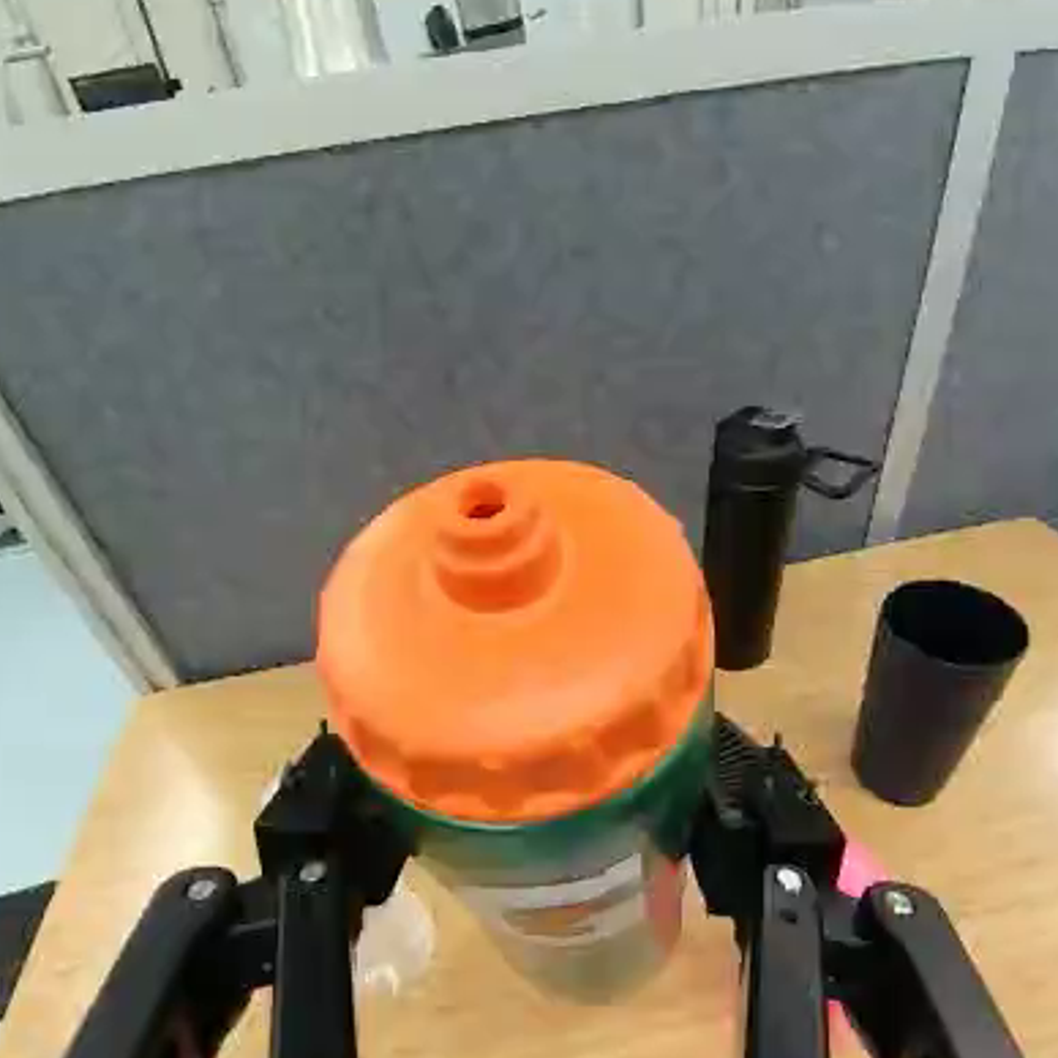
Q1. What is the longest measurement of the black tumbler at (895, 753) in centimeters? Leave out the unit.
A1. 17.1

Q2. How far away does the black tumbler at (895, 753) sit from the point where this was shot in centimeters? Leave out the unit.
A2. 47.6

